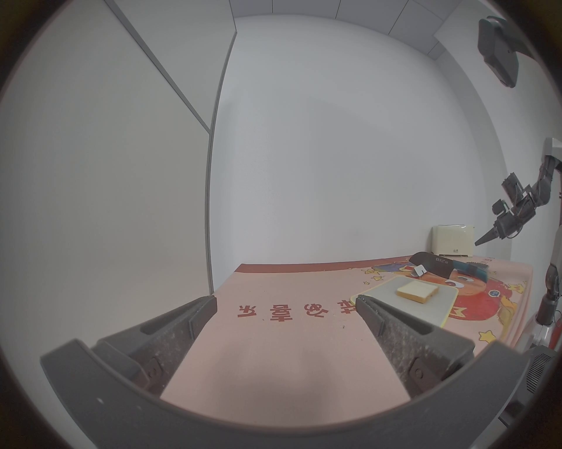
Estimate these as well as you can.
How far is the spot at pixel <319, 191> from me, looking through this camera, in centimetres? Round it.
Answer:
65cm
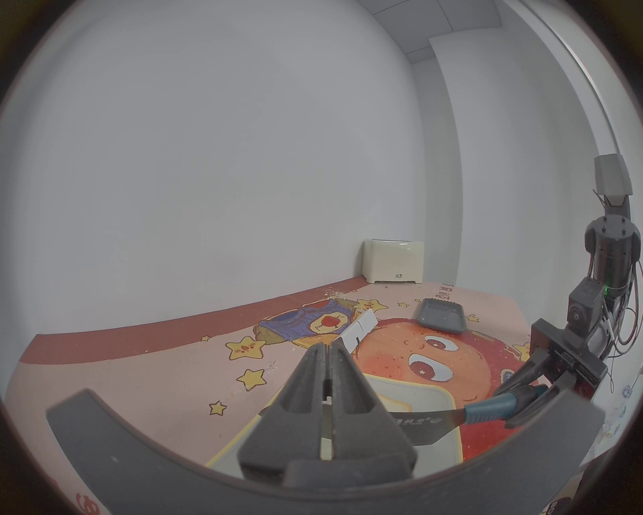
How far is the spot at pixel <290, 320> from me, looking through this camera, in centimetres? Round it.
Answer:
35cm
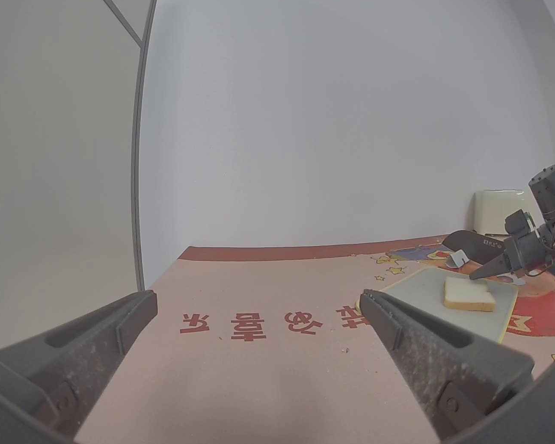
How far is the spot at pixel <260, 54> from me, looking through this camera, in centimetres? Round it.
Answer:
55cm
